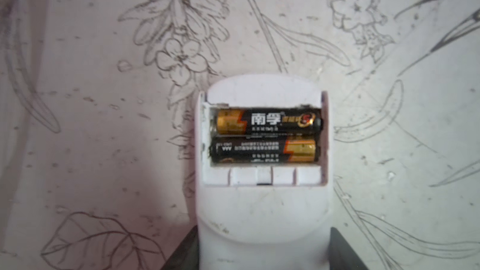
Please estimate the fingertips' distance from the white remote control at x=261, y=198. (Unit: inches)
1.1 in in a straight line.
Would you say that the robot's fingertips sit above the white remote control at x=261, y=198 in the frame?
No.
